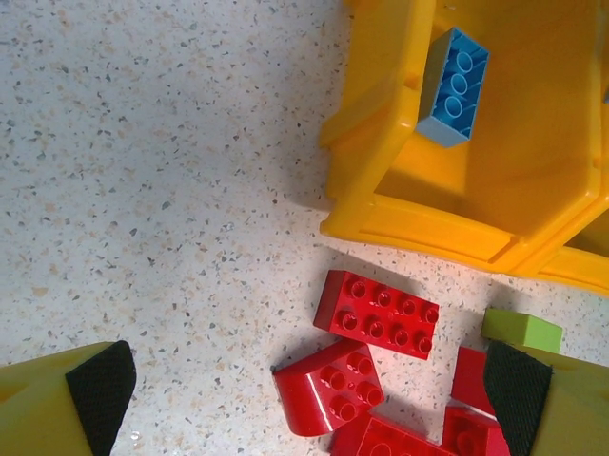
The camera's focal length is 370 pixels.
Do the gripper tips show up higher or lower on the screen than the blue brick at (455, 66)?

lower

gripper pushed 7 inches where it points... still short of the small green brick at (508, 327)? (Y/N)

N

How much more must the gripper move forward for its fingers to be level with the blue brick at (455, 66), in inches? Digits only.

7

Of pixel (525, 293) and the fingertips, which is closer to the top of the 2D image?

pixel (525, 293)

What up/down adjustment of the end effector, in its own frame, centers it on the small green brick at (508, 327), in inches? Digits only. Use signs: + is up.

-3

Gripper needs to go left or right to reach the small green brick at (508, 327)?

right

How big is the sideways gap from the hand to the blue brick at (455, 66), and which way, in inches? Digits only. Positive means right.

3

